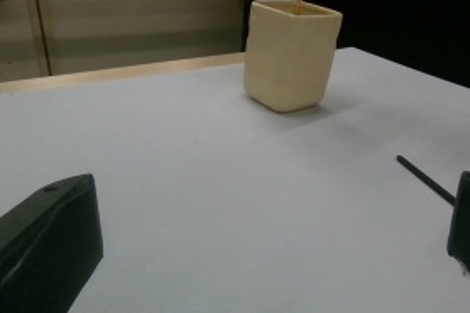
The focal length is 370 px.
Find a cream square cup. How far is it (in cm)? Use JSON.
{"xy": [291, 54], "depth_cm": 38.4}
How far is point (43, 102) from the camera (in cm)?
39.0
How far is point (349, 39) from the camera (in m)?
1.213
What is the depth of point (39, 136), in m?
0.331
